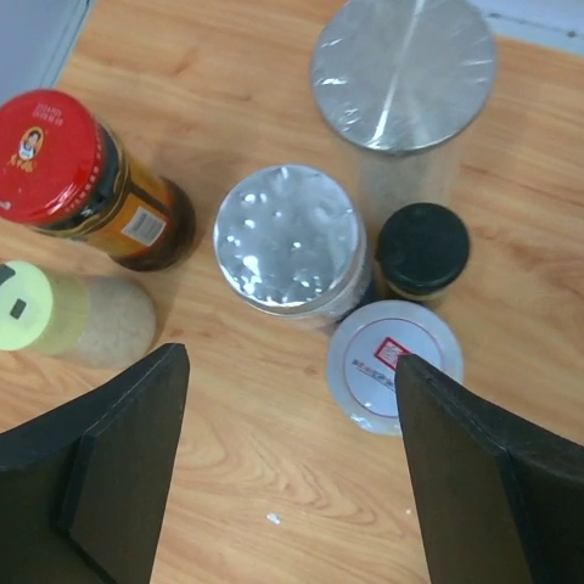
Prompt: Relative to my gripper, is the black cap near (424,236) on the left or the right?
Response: right

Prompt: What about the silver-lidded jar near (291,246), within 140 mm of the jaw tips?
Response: yep

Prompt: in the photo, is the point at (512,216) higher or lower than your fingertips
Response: higher

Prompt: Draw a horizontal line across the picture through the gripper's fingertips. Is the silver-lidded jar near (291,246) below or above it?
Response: above

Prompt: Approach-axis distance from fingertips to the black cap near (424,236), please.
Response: 0.090 m

